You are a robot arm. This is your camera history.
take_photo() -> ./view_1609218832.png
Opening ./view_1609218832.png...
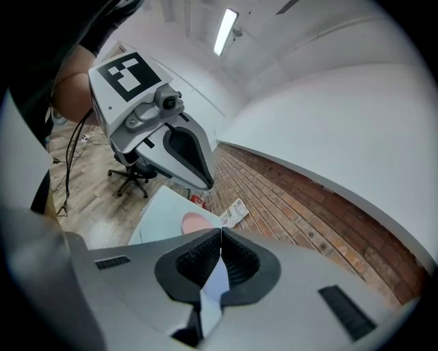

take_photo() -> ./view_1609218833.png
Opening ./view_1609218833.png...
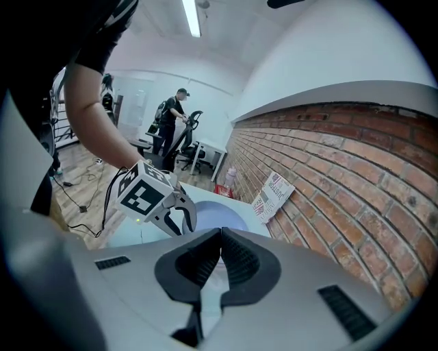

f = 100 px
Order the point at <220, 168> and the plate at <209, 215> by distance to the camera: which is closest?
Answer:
Closer: the plate at <209, 215>
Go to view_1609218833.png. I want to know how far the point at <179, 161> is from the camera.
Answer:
111.1 inches, roughly.
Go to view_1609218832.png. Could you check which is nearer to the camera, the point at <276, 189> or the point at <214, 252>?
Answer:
Pretty sure it's the point at <214, 252>.
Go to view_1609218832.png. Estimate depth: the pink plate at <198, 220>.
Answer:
About 27.2 inches.
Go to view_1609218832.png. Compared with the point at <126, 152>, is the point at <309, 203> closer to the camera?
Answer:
No.
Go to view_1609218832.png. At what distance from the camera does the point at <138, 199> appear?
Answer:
51.2 inches, roughly.
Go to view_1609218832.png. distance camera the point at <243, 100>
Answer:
Estimated at 123.3 inches.
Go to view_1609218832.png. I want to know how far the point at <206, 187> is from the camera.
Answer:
Maybe 5.2 inches.
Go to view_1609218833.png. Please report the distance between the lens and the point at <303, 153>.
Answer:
17.9 inches, roughly.
